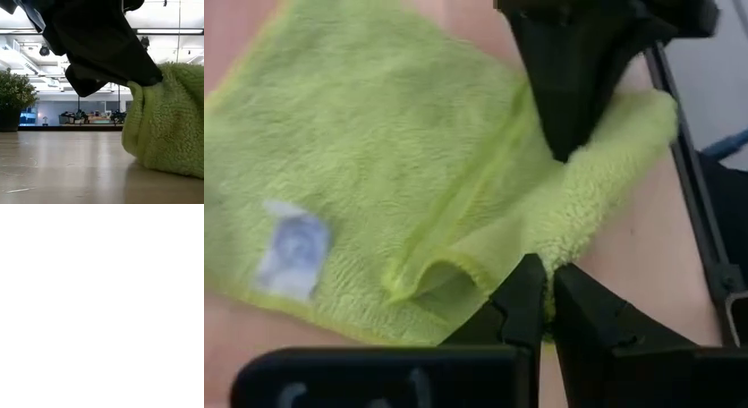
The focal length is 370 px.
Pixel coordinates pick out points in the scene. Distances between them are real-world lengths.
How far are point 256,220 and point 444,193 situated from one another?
0.068 meters

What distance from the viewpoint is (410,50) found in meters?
0.173

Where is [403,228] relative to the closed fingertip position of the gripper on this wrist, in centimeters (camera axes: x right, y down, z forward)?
(-4.9, -1.1, 4.0)

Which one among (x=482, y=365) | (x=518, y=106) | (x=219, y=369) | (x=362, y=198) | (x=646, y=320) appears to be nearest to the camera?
(x=482, y=365)

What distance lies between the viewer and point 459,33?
19.4 cm

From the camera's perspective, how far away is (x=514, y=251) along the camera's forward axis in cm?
12.2

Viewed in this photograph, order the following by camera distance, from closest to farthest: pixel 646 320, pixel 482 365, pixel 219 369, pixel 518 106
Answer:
1. pixel 482 365
2. pixel 646 320
3. pixel 219 369
4. pixel 518 106

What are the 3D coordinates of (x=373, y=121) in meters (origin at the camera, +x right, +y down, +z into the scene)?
(-0.042, -0.034, 0.158)

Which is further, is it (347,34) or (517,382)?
(347,34)

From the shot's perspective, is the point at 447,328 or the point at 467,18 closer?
the point at 447,328

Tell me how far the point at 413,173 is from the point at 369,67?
52mm

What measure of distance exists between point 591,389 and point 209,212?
132 millimetres

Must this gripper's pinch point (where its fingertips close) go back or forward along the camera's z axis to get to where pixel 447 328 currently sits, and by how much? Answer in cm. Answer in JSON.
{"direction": "forward", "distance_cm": 2.8}

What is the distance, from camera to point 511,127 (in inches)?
6.93

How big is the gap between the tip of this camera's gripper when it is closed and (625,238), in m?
0.082

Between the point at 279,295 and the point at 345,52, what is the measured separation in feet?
0.337

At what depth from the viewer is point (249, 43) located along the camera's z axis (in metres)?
0.156

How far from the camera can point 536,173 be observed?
16.8 centimetres

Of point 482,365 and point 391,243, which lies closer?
point 482,365

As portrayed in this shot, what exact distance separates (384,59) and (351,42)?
0.015m

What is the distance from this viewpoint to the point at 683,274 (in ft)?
0.564

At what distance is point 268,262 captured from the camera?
5.16 inches

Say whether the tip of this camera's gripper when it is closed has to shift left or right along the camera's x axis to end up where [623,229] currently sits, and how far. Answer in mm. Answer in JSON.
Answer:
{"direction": "right", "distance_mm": 51}

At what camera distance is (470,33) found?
0.197m

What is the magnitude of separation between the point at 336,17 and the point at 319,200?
83mm

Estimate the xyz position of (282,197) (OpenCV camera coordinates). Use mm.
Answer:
(-68, -2, 138)

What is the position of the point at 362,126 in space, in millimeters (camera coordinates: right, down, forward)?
(-46, -32, 156)
